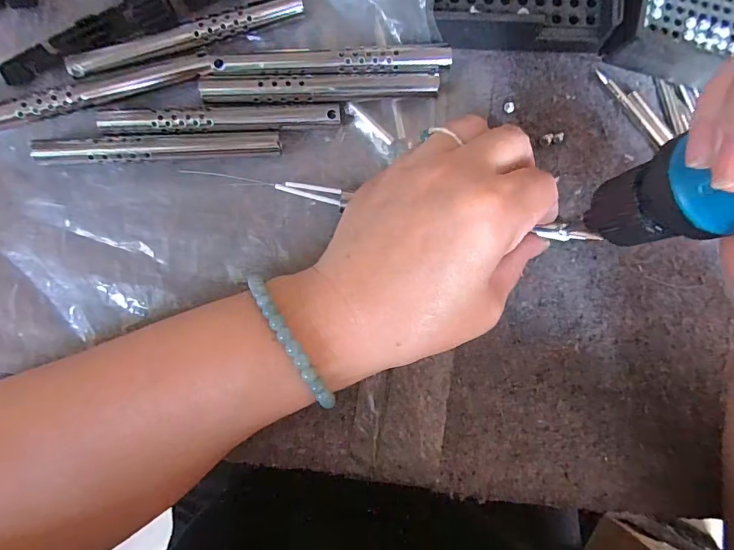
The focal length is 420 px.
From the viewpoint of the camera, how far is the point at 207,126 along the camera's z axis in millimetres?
195

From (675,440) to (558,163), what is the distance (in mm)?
156

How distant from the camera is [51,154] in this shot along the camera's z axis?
0.19m

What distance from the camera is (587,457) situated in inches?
8.44

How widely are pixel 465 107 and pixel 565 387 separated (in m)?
0.15

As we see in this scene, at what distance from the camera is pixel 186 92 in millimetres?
193

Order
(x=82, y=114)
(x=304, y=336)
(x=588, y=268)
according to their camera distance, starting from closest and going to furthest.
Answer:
(x=304, y=336)
(x=82, y=114)
(x=588, y=268)

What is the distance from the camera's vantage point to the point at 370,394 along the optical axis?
0.690 feet

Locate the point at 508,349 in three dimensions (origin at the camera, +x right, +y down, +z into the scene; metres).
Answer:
(0.071, 0.038, 0.213)

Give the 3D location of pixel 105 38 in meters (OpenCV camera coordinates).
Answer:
(-0.119, -0.108, 0.194)

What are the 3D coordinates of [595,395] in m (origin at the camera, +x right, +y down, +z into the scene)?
(0.116, 0.061, 0.214)

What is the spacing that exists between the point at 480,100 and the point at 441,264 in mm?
109

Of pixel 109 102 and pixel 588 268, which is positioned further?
pixel 588 268

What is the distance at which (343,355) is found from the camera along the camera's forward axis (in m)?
0.15

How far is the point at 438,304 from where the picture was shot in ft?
0.48

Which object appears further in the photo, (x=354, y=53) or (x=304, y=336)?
(x=354, y=53)

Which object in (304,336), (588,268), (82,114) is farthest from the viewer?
(588,268)

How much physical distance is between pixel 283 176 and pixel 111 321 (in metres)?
0.11

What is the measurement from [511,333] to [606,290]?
0.05 m

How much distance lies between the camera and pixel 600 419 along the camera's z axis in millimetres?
215

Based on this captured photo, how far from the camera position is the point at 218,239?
0.20 meters

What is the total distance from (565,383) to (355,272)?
0.13 m
